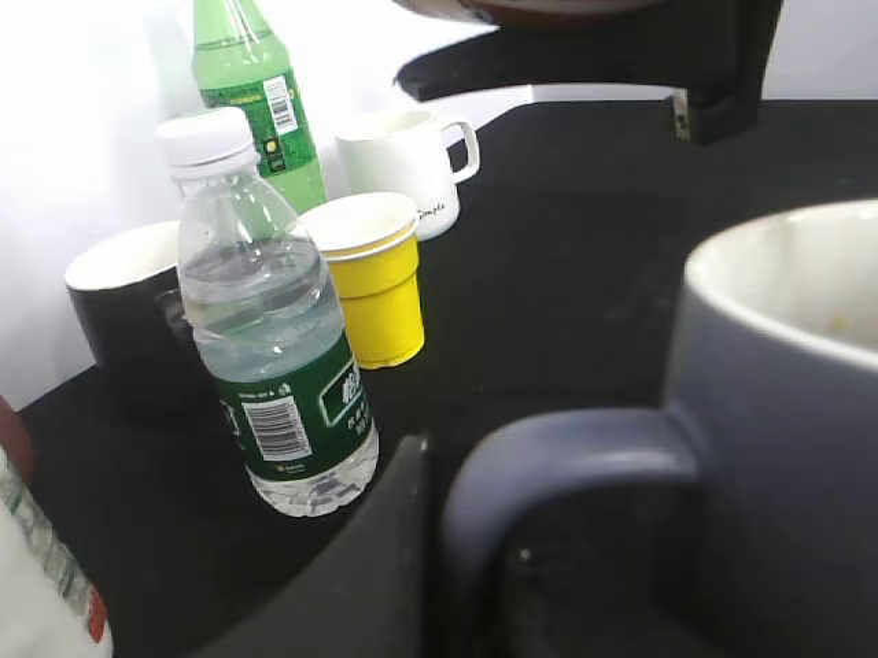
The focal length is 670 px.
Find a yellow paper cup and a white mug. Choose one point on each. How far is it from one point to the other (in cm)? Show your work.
Yellow paper cup: pixel (361, 232), depth ≈ 38.3 cm
White mug: pixel (391, 151), depth ≈ 51.8 cm
Offset across the image ≈ 7.7 cm
Depth offset = 51.8 - 38.3 = 13.5 cm
Distance = √(offset across the image² + depth offset²) = √(7.7² + 13.5²) = 15.5 cm
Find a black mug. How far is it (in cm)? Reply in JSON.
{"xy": [124, 287], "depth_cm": 34.2}
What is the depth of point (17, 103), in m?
0.399
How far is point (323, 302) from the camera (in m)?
0.267
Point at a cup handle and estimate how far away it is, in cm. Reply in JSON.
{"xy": [473, 156], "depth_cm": 58.5}
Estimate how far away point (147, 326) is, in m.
0.345
